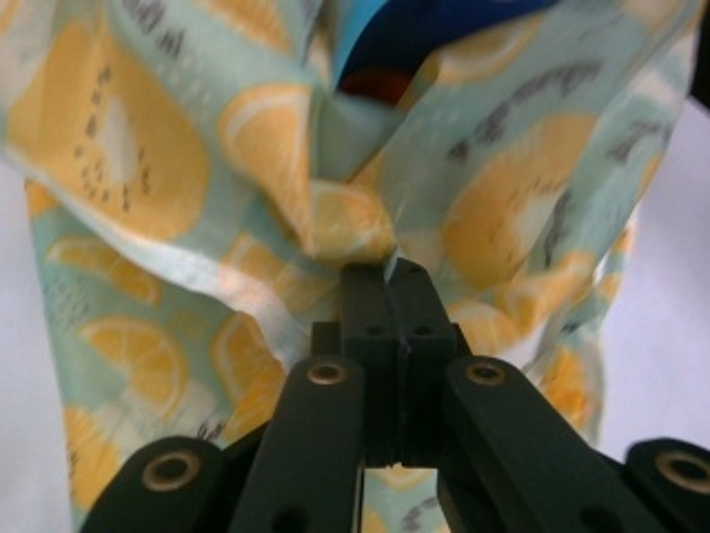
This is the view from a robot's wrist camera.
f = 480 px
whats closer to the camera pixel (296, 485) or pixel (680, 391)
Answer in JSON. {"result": "pixel (296, 485)"}
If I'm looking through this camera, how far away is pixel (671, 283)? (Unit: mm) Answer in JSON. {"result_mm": 272}
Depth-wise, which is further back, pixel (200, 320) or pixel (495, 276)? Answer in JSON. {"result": "pixel (200, 320)"}
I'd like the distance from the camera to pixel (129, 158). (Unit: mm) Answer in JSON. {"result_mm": 90}
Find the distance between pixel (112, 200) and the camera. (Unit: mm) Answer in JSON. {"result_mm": 92}
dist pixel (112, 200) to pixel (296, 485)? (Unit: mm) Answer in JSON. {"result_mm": 68}
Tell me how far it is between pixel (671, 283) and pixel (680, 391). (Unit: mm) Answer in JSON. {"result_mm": 62}
